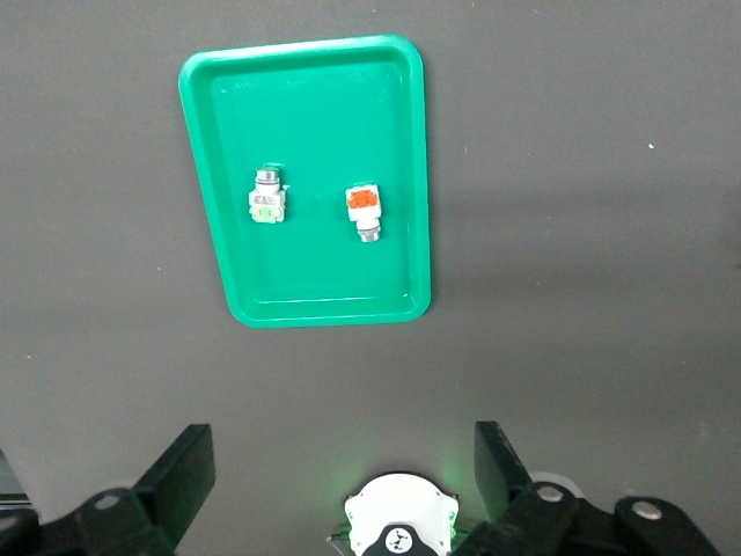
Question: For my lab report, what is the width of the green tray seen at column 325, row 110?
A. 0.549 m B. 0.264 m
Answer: B

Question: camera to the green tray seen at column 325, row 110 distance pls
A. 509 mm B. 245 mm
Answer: A

